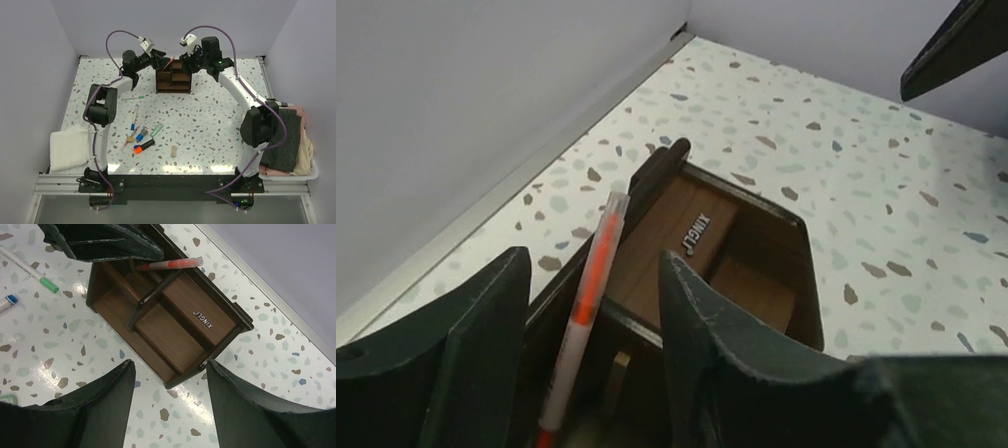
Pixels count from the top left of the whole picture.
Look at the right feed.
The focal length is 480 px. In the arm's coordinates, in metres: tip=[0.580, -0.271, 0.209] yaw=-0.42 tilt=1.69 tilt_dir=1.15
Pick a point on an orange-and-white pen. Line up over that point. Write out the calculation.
Orange-and-white pen: at (585, 316)
Spot straight below the gripper: (589, 433)
Error right in the image ≈ -0.003 m
Error up in the image ≈ 0.012 m
Image right, in the arm's axes = (cos(yaw), sin(yaw)) = (cos(-0.42), sin(-0.42)) = (0.913, -0.408)
Image up, in the arm's axes = (-sin(yaw), cos(yaw)) = (0.408, 0.913)
Move = error right * image right + error up * image up = -0.003 * (0.913, -0.408) + 0.012 * (0.408, 0.913) = (0.002, 0.012) m
Target = tip + move = (0.580, -0.271) + (0.002, 0.012) = (0.582, -0.259) m
Length of the move = sqrt(0.002^2 + 0.012^2) = 0.012 m
Lined up to begin with (within 0.02 m)? 0.012 < 0.02, so yes
